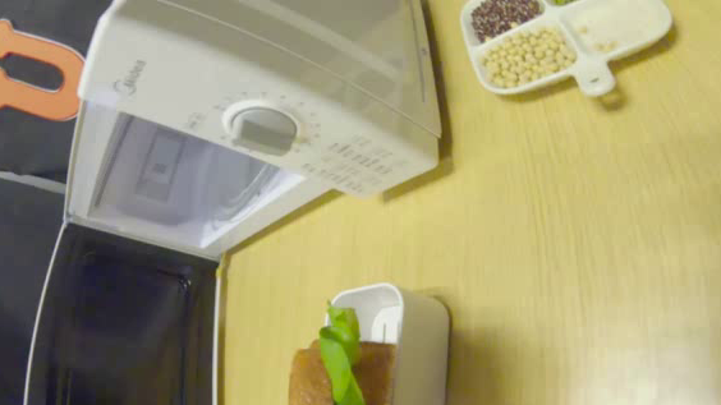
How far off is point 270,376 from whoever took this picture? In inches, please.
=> 14.4 inches.
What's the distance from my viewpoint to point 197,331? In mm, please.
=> 476 millimetres.
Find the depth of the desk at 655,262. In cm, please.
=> 16.0 centimetres.
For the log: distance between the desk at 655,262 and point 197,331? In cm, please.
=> 50.4 centimetres.
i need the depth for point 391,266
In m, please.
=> 0.302 metres.
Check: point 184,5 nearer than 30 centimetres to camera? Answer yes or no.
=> Yes.
